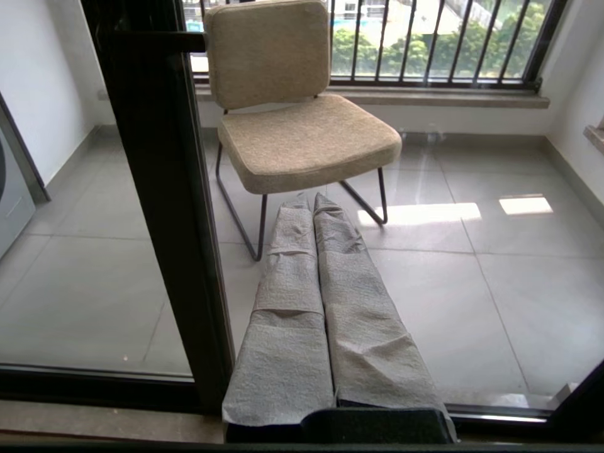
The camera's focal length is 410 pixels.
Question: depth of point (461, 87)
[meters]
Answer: Approximately 2.08 meters.

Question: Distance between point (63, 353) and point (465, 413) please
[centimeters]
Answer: Approximately 120 centimeters.

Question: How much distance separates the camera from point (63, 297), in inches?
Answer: Approximately 55 inches.

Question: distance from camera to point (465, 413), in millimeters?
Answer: Approximately 1094 millimeters.

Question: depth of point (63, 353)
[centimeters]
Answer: Approximately 124 centimeters.

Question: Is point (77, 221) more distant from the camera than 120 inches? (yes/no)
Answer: No.

